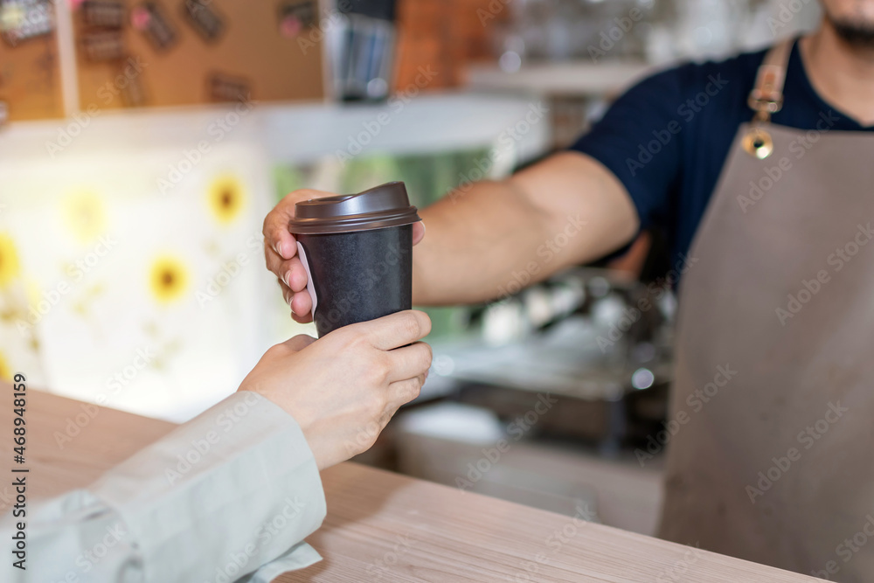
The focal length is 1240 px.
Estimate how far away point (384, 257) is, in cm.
88.6
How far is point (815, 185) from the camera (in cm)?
127.2
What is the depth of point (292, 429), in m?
0.827
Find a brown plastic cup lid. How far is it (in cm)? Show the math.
Location: (355, 211)
Endpoints: (288, 222), (414, 206)
Apparent size = √((414 - 288)² + (222 - 206)²) = 127 px
Physical size ≈ 8.8 cm
Depth = focal length × physical size / apparent size = 1240 × 8.8 / 127 = 85.9 cm
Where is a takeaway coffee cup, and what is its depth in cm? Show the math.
Location: (357, 253)
Endpoints: (343, 325), (371, 189)
Apparent size = √((371 - 343)² + (325 - 189)²) = 139 px
Physical size ≈ 9.9 cm
Depth = focal length × physical size / apparent size = 1240 × 9.9 / 139 = 88.3 cm
